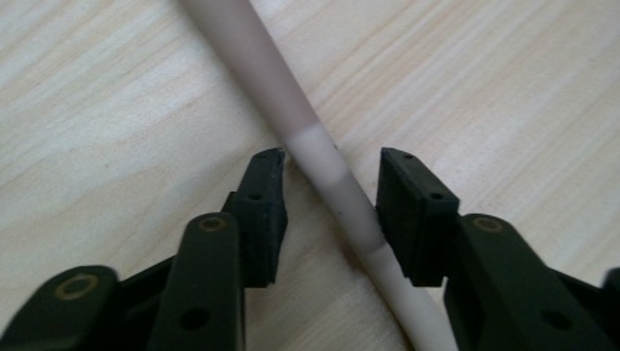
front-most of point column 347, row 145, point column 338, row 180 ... point column 338, row 180
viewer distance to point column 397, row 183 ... 9 cm
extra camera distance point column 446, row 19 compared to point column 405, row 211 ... 4 cm
